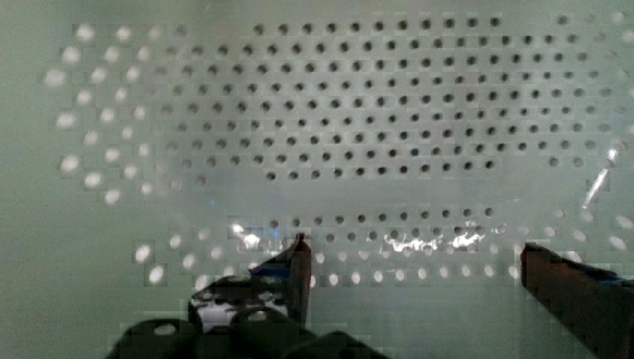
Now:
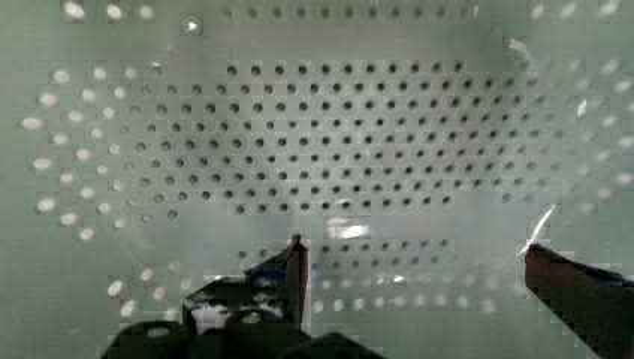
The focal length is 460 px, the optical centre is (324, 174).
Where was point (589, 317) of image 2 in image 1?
on the gripper
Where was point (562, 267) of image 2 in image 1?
on the gripper
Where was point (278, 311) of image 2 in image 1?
on the gripper
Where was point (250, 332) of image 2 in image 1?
on the gripper
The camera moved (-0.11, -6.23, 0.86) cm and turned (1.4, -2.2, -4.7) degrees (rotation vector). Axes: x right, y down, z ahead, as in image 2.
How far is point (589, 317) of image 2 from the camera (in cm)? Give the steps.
In image 1: it moves with the camera, so can't triangulate
Estimated depth ≈ 13.2 cm
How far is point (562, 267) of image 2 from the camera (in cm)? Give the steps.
In image 1: it moves with the camera, so can't triangulate
Estimated depth ≈ 14.6 cm
